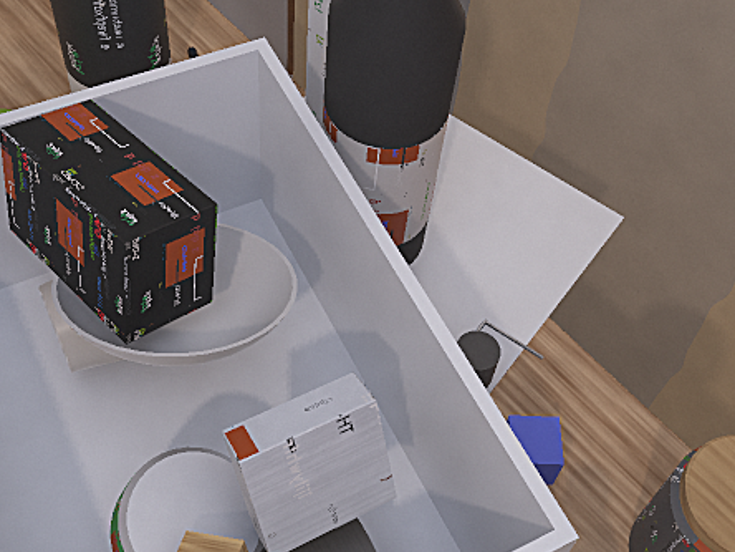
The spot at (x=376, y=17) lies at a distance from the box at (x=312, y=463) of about 26.6 cm.
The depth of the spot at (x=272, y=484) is 55.1 cm.
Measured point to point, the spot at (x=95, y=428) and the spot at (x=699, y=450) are 40.8 cm apart.
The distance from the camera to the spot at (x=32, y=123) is 62.9 cm.
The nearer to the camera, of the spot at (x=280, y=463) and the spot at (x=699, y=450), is the spot at (x=280, y=463).
